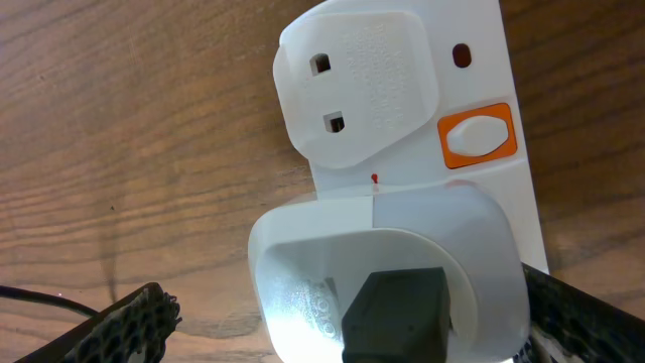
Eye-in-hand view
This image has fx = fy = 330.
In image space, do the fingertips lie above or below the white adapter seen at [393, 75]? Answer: Below.
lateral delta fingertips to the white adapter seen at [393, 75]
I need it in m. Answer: Right: 0.021 m.
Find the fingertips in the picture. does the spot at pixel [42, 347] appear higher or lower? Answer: Lower.
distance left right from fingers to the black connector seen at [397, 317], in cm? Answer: Right: 1.3 cm.
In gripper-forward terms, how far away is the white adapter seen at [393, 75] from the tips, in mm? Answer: 26 mm.
